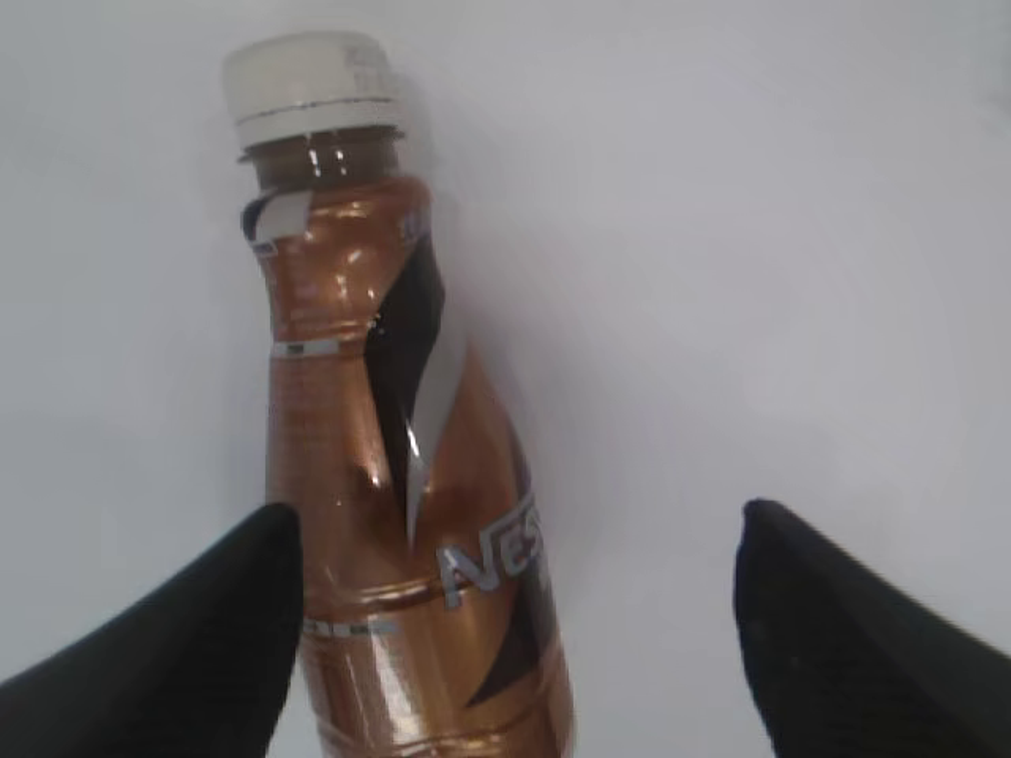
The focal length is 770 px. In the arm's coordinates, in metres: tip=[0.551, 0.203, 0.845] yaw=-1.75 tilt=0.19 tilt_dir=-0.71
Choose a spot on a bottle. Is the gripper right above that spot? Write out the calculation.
Bottle: at (433, 656)
Where the gripper would land: (501, 477)
Error right in the image ~ -0.014 m
Error up in the image ~ -0.032 m
Image right, in the arm's axes = (cos(yaw), sin(yaw)) = (cos(-1.75), sin(-1.75)) = (-0.178, -0.984)
Image up, in the arm's axes = (-sin(yaw), cos(yaw)) = (0.984, -0.178)
Move = error right * image right + error up * image up = -0.014 * (-0.178, -0.984) + (-0.032) * (0.984, -0.178) = (-0.029, 0.019) m
New position = tip + move = (0.551, 0.203) + (-0.029, 0.019) = (0.522, 0.222) m
Distance to move = sqrt((-0.029)**2 + 0.019**2) = 0.035 m
Lined up (within 0.02 m)? 0.035 >= 0.02, so no
